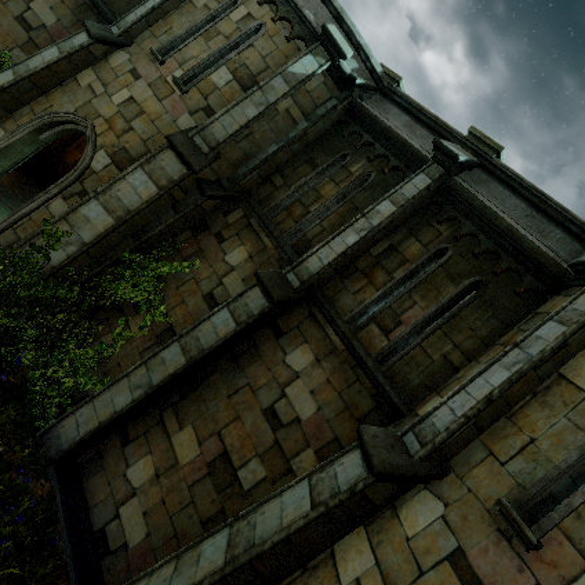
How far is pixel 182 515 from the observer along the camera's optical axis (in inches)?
315

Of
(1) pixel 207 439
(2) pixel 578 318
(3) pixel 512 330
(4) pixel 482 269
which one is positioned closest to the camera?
(2) pixel 578 318

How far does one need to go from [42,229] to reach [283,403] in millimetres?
6434

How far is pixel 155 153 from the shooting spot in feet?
33.7

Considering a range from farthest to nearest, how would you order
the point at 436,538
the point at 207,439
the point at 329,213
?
the point at 329,213
the point at 207,439
the point at 436,538

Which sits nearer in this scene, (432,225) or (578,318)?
(578,318)

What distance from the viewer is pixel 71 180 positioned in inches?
421

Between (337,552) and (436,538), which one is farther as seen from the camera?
(337,552)

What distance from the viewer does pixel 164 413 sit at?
29.7ft

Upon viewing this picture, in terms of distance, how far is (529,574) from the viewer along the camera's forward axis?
401cm

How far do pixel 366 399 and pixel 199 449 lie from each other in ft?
10.4

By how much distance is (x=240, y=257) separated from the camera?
10277 millimetres

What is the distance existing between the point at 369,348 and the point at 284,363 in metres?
1.65

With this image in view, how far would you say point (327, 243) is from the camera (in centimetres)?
904

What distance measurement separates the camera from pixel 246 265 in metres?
10.1

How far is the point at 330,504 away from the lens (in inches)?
209

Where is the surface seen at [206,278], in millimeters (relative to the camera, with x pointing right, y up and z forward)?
(-1885, 365, 10326)

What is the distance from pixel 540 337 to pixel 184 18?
1111cm

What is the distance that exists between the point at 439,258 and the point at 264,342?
154 inches

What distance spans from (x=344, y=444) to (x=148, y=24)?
1111cm

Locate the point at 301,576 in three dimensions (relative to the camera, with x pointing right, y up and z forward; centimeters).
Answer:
(15, -332, 547)

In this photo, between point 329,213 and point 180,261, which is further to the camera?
point 180,261

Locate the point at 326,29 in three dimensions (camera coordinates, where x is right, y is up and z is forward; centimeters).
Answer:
(81, 609, 979)
